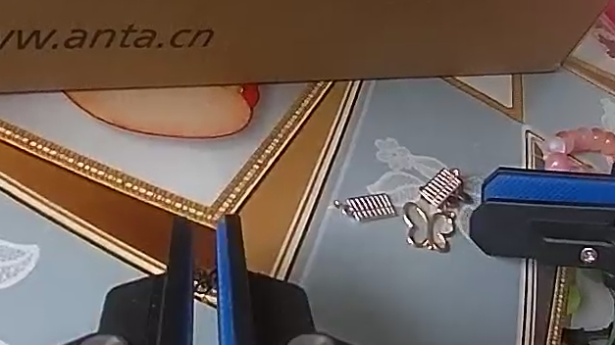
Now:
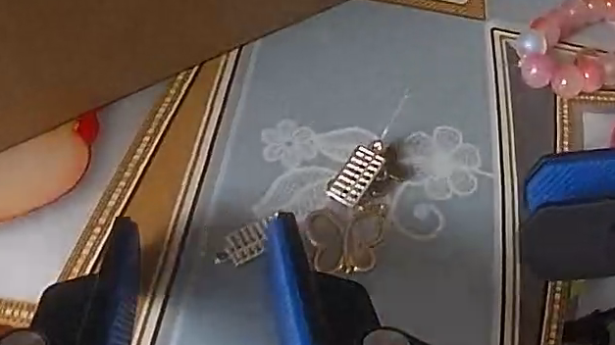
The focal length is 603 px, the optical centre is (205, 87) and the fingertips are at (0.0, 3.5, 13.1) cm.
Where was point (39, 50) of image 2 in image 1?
[264, 18]
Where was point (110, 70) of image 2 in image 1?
[293, 55]
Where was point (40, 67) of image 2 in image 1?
[256, 30]
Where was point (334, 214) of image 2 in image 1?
[422, 208]
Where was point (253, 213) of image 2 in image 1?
[369, 190]
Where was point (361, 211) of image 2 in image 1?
[439, 212]
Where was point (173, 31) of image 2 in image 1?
[338, 47]
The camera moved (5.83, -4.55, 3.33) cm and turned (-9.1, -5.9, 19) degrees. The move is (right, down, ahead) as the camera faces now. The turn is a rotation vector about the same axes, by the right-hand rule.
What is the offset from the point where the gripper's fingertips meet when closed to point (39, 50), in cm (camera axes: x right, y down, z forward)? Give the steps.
Match in image 1: (264, 18)
Lens distortion: small
With the camera's turn undone = (264, 18) rotated by (9.1, 5.9, -19) degrees = (286, -109)
Disparity in x = 286 - 39 = 247 px
Pixels from centre = 286 - 205 = 81 px
Depth = (focal length × move right - pixels from centre × move ahead) / disparity = (603 × 5.83 - 81 × 3.33) / 247 = (3515.49 - 269.73) / 247 = 3245.76 / 247 = 13.1 cm
Right of the camera = (x - centre x) × depth / focal length = (39 - 205) × 13.1 / 603 = -3.6 cm
Down from the camera = (y - centre y) × depth / focal length = (50 - 87) × 13.1 / 603 = -0.8 cm
Offset = (right, down, depth) - fingertips = (-3.6, -0.8, 13.1) - (0.0, 3.5, 13.1) = (-3.6, -4.3, 0.0) cm
Between the fingers? no
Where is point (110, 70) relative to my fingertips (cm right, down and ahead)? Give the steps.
Match in image 1: (293, 55)
Lens distortion: small
With the camera's turn undone = (293, 55) rotated by (9.1, 5.9, -19) degrees = (327, -82)
Disparity in x = 327 - 110 = 217 px
Pixels from centre = 327 - 205 = 122 px
Depth = (focal length × move right - pixels from centre × move ahead) / disparity = (603 × 5.83 - 122 × 3.33) / 217 = (3515.49 - 406.26) / 217 = 3109.23 / 217 = 14.3 cm
Right of the camera = (x - centre x) × depth / focal length = (110 - 205) × 14.3 / 603 = -2.3 cm
Down from the camera = (y - centre y) × depth / focal length = (70 - 87) × 14.3 / 603 = -0.4 cm
Offset = (right, down, depth) - fingertips = (-2.3, -0.4, 14.3) - (0.0, 3.5, 13.1) = (-2.3, -3.9, 1.2) cm
Between the fingers? no
